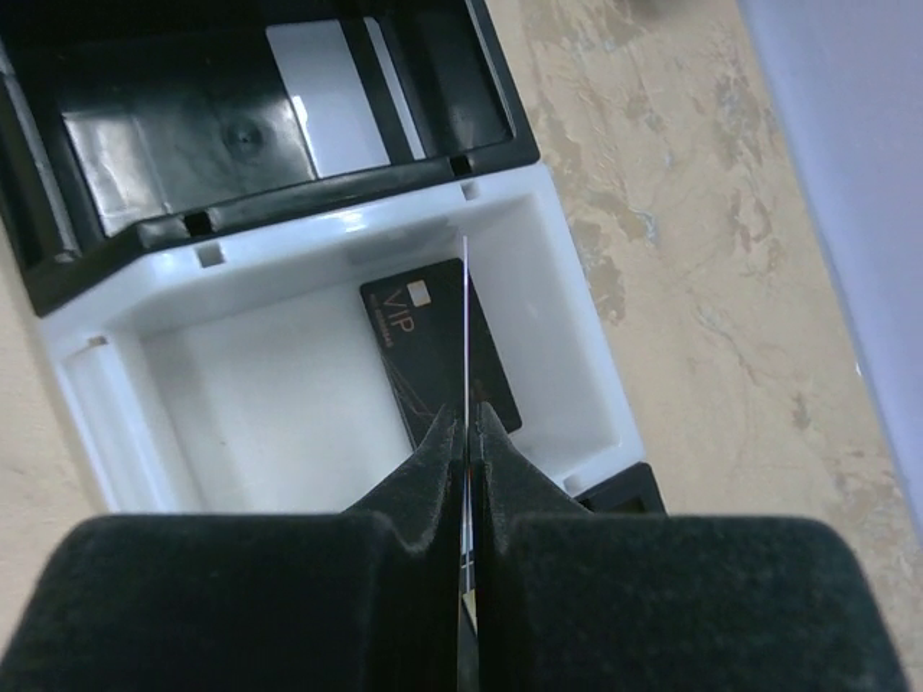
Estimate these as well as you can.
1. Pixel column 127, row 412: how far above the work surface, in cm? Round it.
About 4 centimeters.
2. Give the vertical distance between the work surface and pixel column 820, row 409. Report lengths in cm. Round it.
About 0 centimeters.
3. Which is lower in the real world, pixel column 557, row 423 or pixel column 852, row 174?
Pixel column 852, row 174.
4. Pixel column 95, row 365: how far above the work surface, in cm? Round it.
About 4 centimeters.
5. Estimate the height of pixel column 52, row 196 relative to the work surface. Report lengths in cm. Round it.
About 4 centimeters.
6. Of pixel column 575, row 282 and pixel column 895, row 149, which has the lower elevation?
Pixel column 895, row 149.
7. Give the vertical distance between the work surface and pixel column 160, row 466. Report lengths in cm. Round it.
About 4 centimeters.
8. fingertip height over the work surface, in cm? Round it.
About 11 centimeters.
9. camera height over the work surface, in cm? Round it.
About 25 centimeters.
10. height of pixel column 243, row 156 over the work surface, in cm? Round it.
About 0 centimeters.
